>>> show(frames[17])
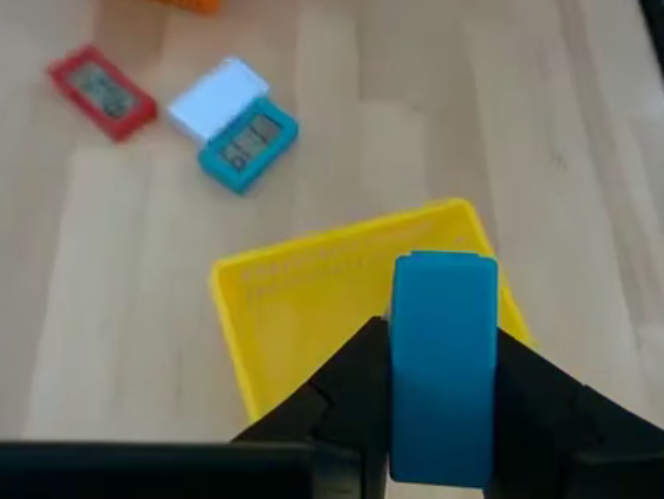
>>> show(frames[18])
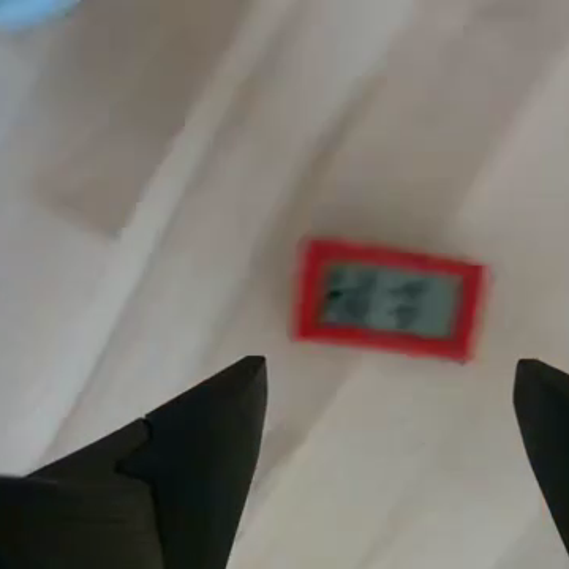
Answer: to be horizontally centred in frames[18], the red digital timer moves left.
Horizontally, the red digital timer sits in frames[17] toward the left.
